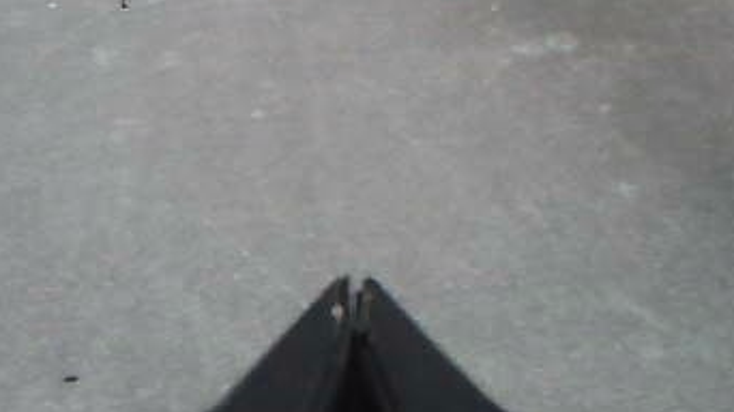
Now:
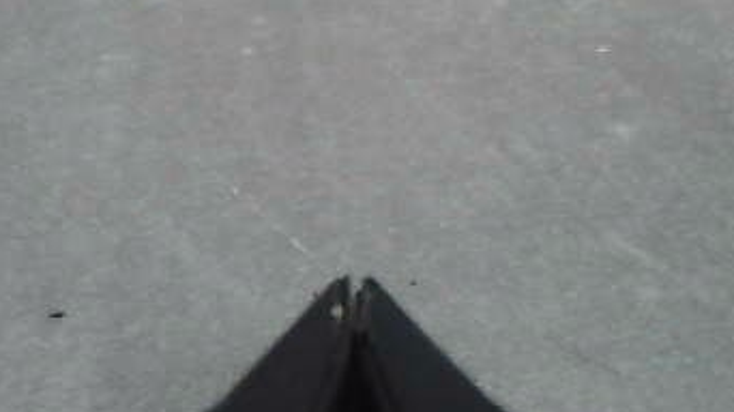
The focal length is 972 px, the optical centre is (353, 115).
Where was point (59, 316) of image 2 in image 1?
[73, 379]
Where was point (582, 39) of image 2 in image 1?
[584, 99]
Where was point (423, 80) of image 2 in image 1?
[429, 141]
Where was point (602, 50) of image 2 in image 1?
[603, 110]
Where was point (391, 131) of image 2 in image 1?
[397, 192]
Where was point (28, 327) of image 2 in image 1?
[44, 390]
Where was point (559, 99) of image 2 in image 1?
[561, 159]
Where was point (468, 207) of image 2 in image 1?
[474, 267]
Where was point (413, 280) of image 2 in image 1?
hidden
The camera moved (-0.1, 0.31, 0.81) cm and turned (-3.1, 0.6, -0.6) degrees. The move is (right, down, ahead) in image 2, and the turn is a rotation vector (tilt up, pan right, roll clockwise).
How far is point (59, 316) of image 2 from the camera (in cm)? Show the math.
Same point in image 1: (73, 379)
Lens distortion: small
With the camera's turn undone = (73, 379) rotated by (3.1, -0.6, 0.6) degrees = (63, 321)
Shift in y = 321 − 316 = 5 px, too small to triangulate
Depth by eye ≈ 26.5 cm
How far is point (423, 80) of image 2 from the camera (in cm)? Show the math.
Same point in image 1: (429, 141)
Lens distortion: small
With the camera's turn undone = (429, 141) rotated by (3.1, -0.6, 0.6) degrees = (419, 89)
Shift in y = 89 − 80 = 9 px, too small to triangulate
Depth by eye ≈ 36.1 cm
